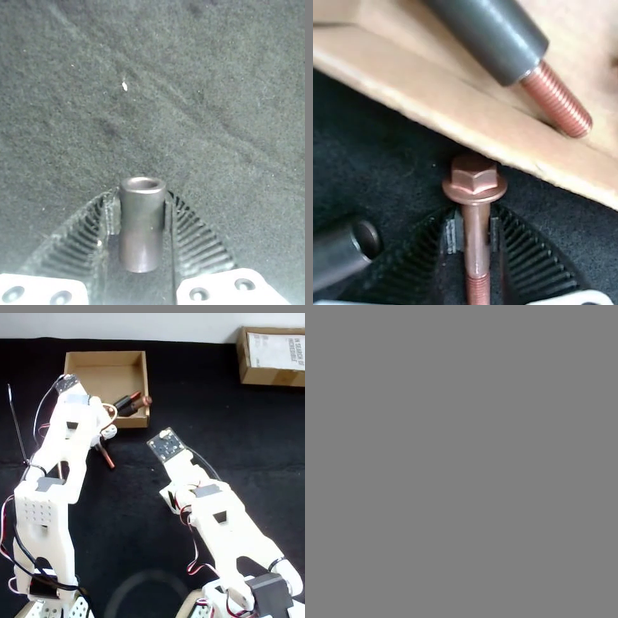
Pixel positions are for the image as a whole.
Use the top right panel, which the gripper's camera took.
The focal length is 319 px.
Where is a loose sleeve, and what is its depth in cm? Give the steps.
Position in the image: (323, 258)
Edges: (313, 236), (335, 283)
Size in the image = √((335 − 313)² + (283 − 236)²) = 52 px
True size ≈ 2.0 cm
Depth = focal length × true size ÷ size in the image = 319 × 2.0 ÷ 52 = 12.3 cm
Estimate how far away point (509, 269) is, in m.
0.095
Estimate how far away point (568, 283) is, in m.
0.089
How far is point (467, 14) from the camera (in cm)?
8.9
